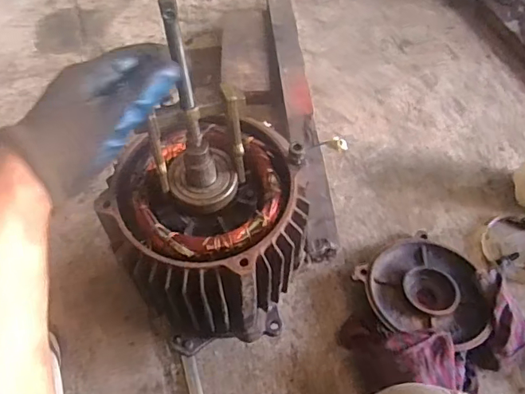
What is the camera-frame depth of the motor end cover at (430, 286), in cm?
74.6
